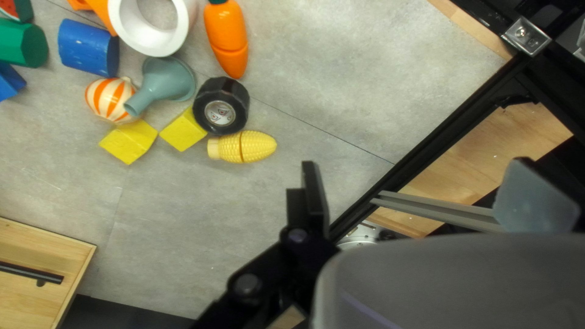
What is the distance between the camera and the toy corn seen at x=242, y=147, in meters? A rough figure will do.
0.37 meters
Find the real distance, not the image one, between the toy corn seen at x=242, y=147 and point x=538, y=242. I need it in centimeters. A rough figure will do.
31 centimeters
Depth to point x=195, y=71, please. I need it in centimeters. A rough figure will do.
34 centimeters
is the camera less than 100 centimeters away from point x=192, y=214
yes
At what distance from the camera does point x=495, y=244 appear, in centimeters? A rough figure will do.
8 centimeters
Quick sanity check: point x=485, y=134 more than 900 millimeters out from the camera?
no
